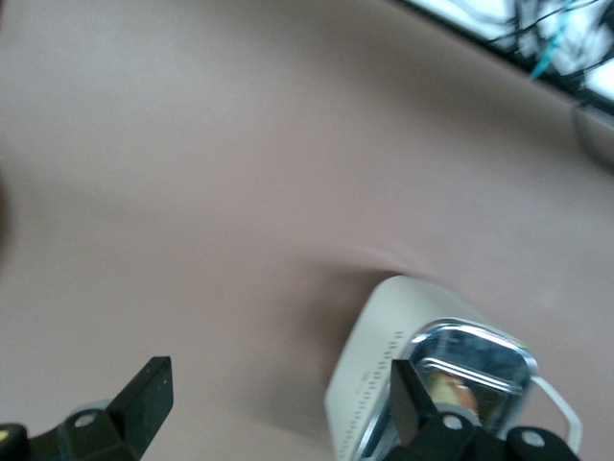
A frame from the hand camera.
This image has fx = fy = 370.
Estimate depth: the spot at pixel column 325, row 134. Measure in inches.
19.9 inches.
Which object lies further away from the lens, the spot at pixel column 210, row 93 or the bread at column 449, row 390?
The spot at pixel column 210, row 93.
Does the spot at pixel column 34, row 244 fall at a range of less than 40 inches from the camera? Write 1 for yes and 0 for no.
1
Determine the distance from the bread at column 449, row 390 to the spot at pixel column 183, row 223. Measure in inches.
15.0 inches.
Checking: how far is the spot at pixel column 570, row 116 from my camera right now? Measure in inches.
20.9 inches.
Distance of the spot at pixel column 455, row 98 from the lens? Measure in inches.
20.2 inches.
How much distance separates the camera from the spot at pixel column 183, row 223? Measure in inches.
20.0 inches.
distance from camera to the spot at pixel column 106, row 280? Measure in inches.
20.1 inches.
